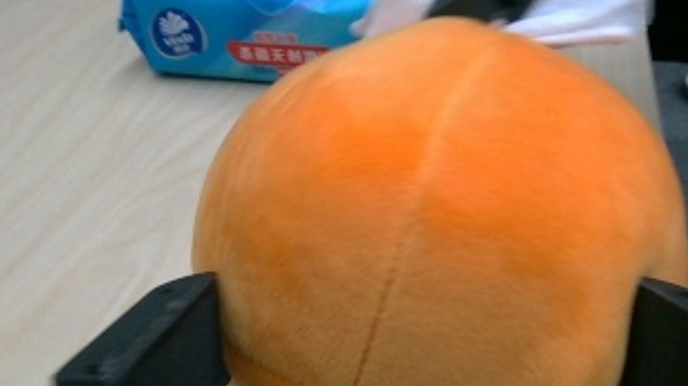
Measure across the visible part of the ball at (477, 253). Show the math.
True size ≈ 9.0 cm
Edges: (228, 337), (680, 186)
Apparent size = √((680 - 228)² + (337 - 186)²) = 477 px
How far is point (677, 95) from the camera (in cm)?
140.8
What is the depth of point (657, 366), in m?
0.078
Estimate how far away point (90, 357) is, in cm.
6.4
